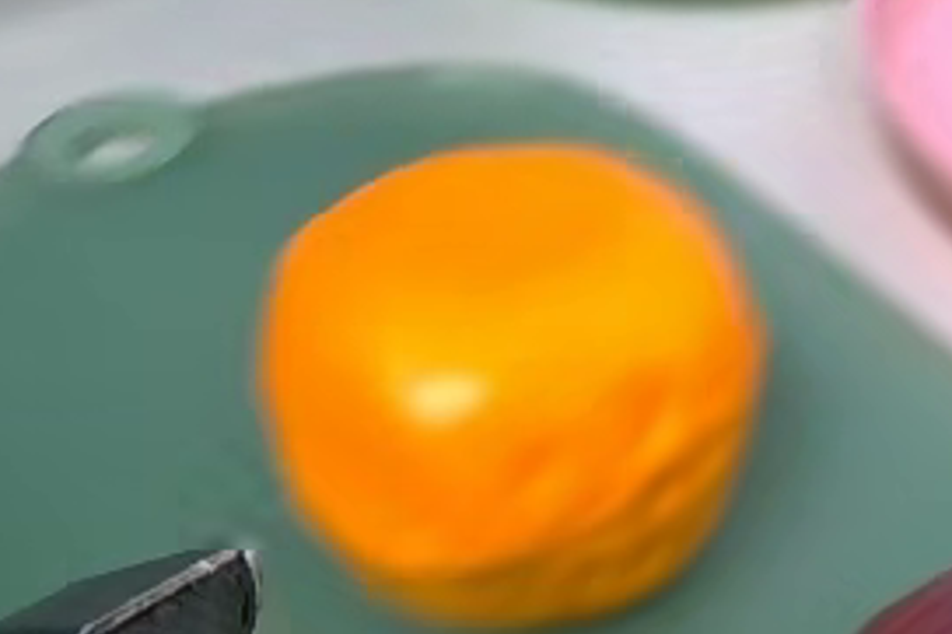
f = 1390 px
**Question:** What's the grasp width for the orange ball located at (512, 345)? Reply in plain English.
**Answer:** The true width of the orange ball located at (512, 345) is 0.071 m.

